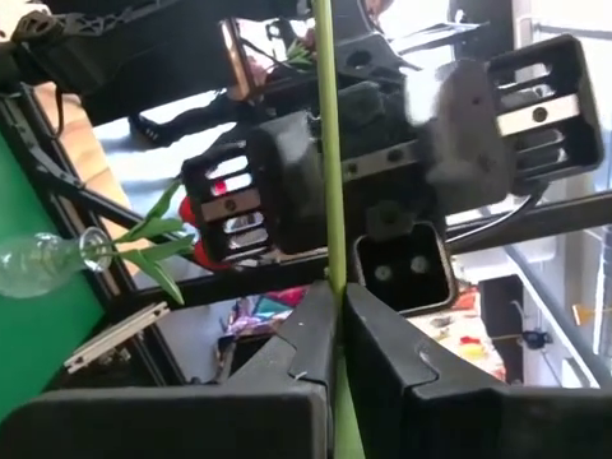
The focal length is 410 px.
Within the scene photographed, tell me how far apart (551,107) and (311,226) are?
0.377ft

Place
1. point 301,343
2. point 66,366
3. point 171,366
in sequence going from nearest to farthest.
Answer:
point 301,343, point 66,366, point 171,366

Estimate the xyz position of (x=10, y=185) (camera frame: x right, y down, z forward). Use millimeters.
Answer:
(-379, -57, 521)

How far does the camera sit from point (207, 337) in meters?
2.73

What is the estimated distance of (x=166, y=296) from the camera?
63.4 centimetres

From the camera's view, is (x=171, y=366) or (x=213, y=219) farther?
(x=171, y=366)

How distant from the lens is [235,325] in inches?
121.88

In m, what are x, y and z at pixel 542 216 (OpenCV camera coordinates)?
(0.300, -0.017, 0.525)

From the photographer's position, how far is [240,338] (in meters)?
2.93

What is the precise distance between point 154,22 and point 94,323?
43.3 cm

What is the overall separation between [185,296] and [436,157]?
515mm

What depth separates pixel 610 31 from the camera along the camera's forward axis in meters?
3.09

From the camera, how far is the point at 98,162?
0.70m

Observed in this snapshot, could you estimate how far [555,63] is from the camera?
0.581 feet

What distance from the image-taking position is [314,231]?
0.19m

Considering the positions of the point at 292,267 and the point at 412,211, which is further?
the point at 292,267

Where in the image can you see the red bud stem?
(328, 152)

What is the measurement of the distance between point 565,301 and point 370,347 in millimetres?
4048
